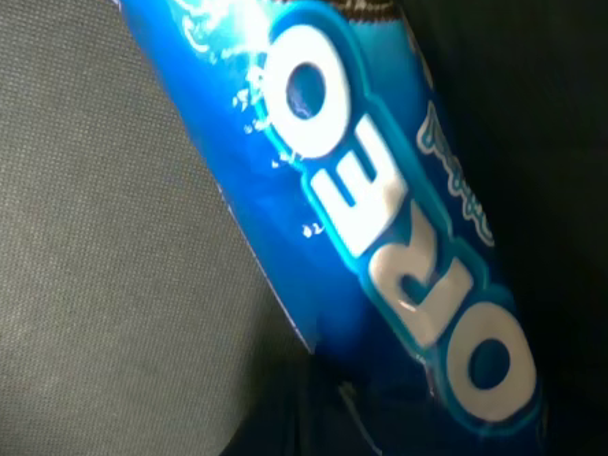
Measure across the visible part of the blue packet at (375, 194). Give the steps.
True span ≈ 4.2 cm
Edge pixels: (258, 259), (452, 153)
Span in pixels = √((452 − 258)² + (259 − 153)²) = 221 px
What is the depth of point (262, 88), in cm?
7.2
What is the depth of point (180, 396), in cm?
11.6
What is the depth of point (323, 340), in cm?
8.7
